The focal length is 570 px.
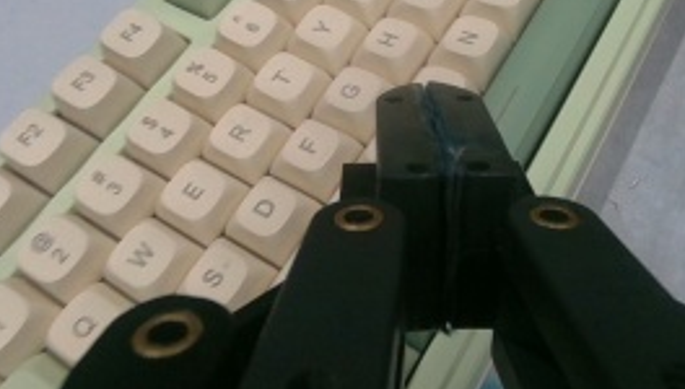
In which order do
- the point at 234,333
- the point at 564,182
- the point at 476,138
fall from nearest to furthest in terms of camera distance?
the point at 234,333
the point at 476,138
the point at 564,182

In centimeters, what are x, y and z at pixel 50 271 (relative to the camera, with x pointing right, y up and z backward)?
(-6.6, -1.7, -13.6)

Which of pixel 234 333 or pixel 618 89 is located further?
pixel 618 89

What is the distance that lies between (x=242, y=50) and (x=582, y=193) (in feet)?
0.33

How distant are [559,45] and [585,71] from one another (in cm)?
1.0

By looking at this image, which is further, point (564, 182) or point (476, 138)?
point (564, 182)

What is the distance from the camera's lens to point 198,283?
0.13 m

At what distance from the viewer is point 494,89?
5.46 inches

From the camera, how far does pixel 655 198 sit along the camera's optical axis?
0.14 meters

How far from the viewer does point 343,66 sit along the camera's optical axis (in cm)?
15.5

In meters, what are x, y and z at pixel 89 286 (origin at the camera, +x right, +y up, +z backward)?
(-0.058, -0.021, -0.136)

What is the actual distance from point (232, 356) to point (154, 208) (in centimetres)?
8.8

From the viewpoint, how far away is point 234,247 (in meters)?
0.13

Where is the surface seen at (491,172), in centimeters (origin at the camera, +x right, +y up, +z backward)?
(2.2, 0.3, -8.2)

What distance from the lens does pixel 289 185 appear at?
14.0 cm

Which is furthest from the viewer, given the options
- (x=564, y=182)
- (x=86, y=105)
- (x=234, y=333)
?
(x=86, y=105)

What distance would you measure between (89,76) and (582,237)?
0.444 feet

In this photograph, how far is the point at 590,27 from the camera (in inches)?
5.62

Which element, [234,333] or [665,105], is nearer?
[234,333]

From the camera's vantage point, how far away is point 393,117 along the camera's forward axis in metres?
0.10

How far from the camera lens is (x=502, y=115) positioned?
13.3cm

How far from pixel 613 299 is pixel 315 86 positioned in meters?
0.10

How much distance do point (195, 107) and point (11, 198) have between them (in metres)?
0.05
